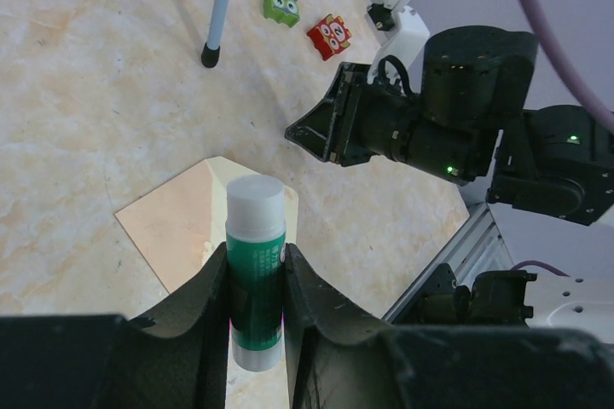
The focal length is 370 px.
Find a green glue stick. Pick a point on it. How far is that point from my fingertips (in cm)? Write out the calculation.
Where the fingertips would meet: at (258, 252), depth ~ 14.9 cm
Green glue stick: at (256, 191), depth ~ 10.8 cm
Ahead = object depth - fingertip depth = 10.8 - 14.9 = -4.1 cm
Right of the fingertips ~ -0.1 cm
Down from the fingertips ~ -2.3 cm
Total distance = sqrt(ahead**2 + right**2 + down**2) = sqrt((-4.1)**2 + (-0.1)**2 + (-2.3)**2) = 4.7 cm
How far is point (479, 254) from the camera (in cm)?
66.5
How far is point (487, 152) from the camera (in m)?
0.294
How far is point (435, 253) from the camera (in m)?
0.594
